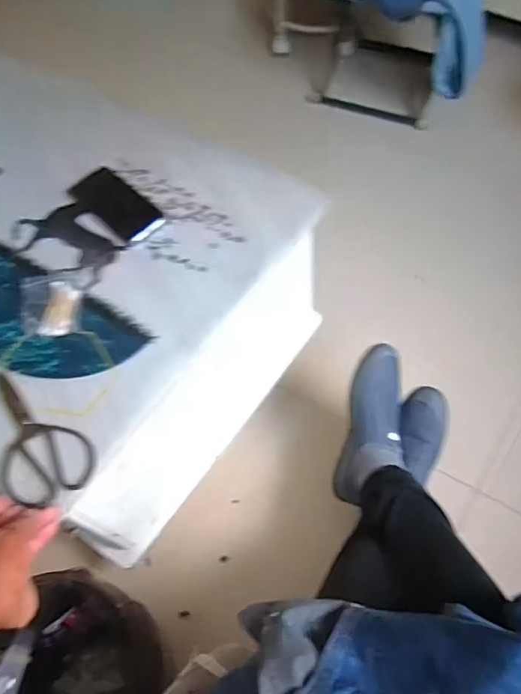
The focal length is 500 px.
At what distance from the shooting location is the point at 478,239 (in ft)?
4.825

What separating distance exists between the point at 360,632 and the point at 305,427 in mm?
561

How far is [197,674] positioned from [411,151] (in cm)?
145.3

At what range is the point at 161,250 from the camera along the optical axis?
2.493 ft

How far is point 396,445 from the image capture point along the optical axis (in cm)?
78.5

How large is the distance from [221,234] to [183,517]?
1.661ft

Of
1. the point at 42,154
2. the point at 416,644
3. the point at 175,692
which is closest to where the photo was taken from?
the point at 416,644

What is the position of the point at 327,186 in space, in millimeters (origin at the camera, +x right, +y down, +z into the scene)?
(210, -484, 1601)

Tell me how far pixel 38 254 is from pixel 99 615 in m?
0.514

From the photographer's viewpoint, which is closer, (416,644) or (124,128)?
(416,644)

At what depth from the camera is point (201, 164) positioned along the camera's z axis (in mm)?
868

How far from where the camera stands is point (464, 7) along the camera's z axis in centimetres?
132.3

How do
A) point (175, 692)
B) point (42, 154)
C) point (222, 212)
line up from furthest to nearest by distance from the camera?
1. point (42, 154)
2. point (222, 212)
3. point (175, 692)

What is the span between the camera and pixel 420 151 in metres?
1.494

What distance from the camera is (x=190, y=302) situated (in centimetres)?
70.2

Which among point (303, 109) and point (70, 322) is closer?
point (70, 322)

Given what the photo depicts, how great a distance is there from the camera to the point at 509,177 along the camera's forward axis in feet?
4.746

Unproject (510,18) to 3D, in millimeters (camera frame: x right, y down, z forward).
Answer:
(751, -968, 1575)

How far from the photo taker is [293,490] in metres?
0.928

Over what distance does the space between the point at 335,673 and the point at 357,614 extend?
5.1 cm

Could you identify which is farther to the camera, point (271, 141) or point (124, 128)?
point (271, 141)

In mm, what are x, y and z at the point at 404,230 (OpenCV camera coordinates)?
(439, -343, 1541)

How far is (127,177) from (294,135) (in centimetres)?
88.7
